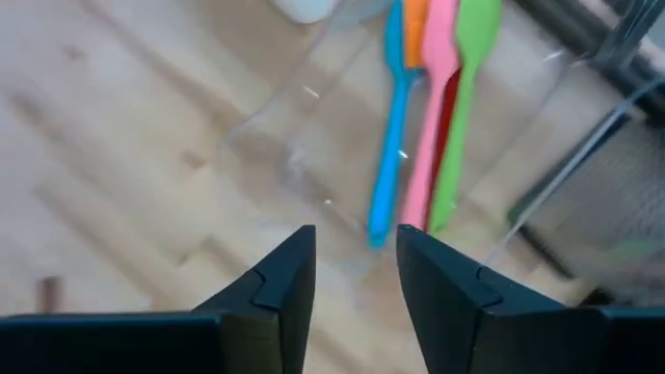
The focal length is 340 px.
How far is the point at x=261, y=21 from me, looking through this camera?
about 28.7 cm
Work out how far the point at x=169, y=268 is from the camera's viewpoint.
about 30.9 cm
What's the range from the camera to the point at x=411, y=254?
about 9.3 cm
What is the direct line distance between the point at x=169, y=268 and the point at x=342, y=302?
about 16.0 cm
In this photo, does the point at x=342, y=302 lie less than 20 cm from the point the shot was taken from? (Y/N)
N
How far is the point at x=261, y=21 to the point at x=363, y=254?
about 21.7 cm
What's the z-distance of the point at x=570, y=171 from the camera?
about 27.3 cm
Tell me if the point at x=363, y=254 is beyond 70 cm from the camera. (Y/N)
N
